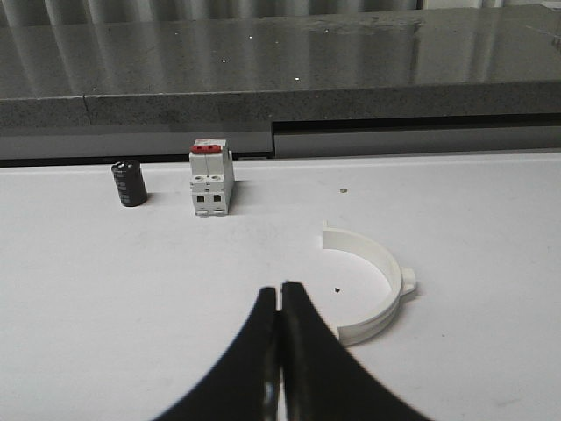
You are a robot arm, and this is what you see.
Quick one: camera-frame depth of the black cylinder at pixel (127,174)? The black cylinder at pixel (127,174) has a depth from the camera of 47.5 cm.
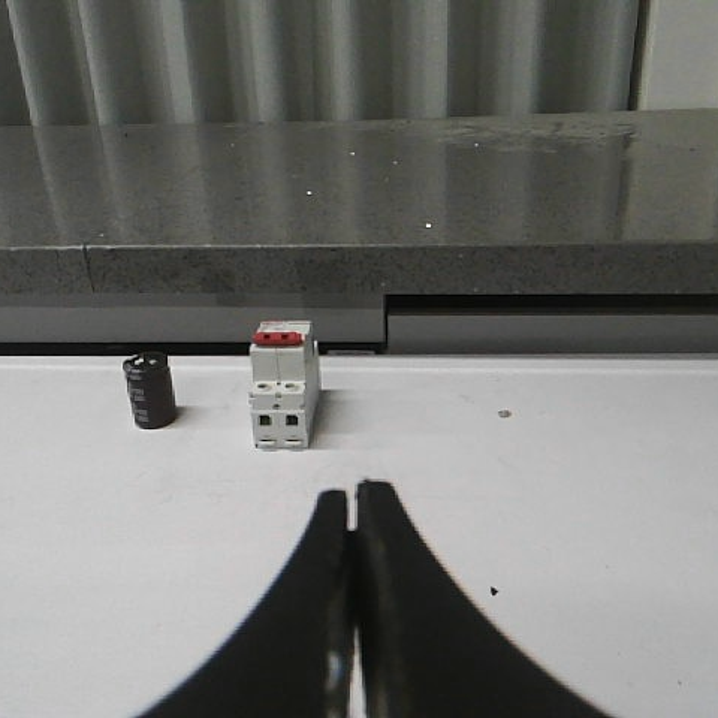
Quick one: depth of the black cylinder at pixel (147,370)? The black cylinder at pixel (147,370) has a depth from the camera of 49.2 cm.
